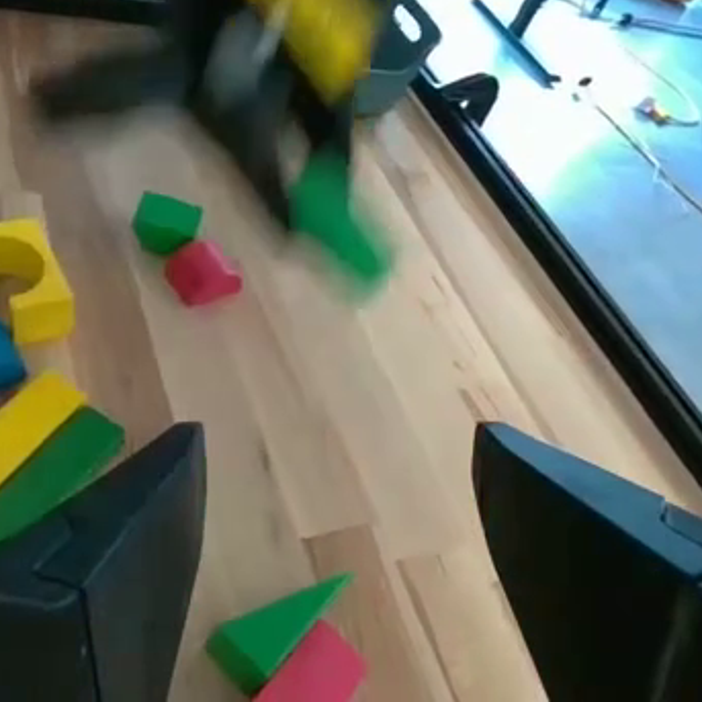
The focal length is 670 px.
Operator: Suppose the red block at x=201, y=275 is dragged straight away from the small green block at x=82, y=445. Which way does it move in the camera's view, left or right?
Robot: Right
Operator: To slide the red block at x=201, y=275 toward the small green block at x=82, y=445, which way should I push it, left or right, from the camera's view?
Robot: Left
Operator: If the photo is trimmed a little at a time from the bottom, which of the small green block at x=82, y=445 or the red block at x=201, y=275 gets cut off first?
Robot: The small green block
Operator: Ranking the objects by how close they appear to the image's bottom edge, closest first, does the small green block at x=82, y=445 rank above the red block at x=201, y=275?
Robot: Yes
